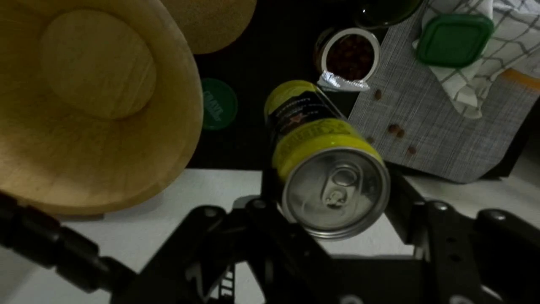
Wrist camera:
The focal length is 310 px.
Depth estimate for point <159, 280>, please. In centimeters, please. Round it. Its depth is about 8 centimeters.
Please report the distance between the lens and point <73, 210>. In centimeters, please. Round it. Close to 39 centimeters.
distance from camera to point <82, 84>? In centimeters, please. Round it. About 45 centimeters from the camera.
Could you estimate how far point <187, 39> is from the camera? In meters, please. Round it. Looks like 0.45 meters.
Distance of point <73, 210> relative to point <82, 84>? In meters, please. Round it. Around 0.19 meters, point to point.
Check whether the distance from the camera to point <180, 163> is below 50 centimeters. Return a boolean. True
